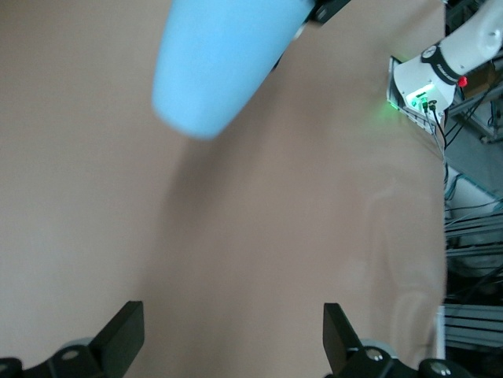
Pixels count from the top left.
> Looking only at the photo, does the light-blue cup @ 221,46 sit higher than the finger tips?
yes
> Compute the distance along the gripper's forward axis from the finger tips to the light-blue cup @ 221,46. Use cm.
2.9 cm
